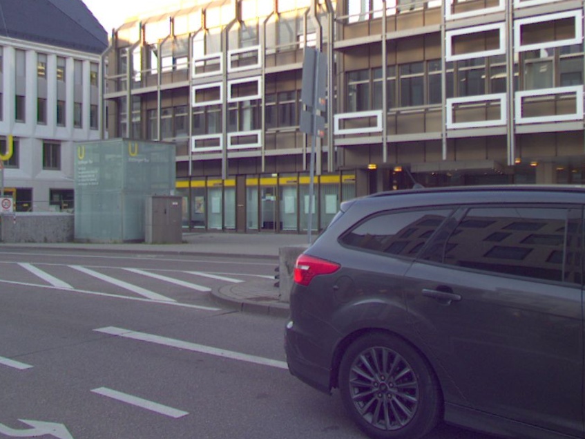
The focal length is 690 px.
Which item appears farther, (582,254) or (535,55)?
(535,55)

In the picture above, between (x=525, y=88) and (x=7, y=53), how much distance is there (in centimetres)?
3639

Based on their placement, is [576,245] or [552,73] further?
[552,73]

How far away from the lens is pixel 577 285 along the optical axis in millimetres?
3462

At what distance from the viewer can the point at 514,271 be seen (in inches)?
148

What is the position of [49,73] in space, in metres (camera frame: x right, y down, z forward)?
(-17.97, -10.45, 49.73)

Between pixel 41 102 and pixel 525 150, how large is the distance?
3778 cm

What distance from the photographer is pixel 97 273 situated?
576 inches

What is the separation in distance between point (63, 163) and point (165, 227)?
87.7 ft

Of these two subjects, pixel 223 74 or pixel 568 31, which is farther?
pixel 223 74

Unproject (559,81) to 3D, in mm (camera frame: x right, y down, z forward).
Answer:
(9476, -4779, 24807)

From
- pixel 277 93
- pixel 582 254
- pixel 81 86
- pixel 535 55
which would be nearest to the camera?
pixel 582 254

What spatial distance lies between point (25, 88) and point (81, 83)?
15.6 ft

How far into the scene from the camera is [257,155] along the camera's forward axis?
113 feet

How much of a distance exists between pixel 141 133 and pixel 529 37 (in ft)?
77.6

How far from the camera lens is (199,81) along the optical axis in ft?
123

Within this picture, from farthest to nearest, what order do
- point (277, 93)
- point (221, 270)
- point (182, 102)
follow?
1. point (182, 102)
2. point (277, 93)
3. point (221, 270)

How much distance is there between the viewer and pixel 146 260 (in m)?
19.3

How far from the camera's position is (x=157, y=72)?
38.6 meters

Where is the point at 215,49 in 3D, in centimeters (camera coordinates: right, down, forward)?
(-428, -911, 3745)

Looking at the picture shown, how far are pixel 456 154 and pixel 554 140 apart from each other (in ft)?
11.9

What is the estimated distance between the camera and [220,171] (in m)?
37.3

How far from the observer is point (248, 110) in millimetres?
36576
